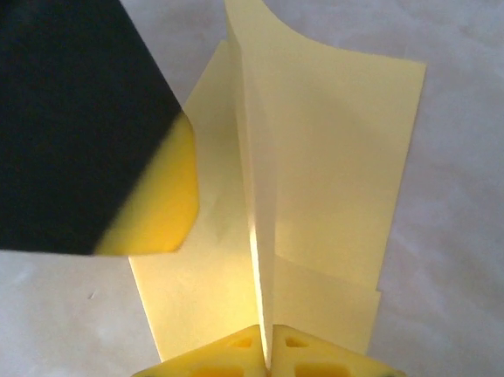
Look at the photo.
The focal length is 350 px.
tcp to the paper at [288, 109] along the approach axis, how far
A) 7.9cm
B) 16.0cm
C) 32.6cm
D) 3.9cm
A) 7.9cm
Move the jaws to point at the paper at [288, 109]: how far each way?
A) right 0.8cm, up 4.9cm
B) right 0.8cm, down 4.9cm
A) right 0.8cm, up 4.9cm
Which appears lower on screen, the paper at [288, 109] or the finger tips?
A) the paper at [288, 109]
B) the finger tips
B) the finger tips
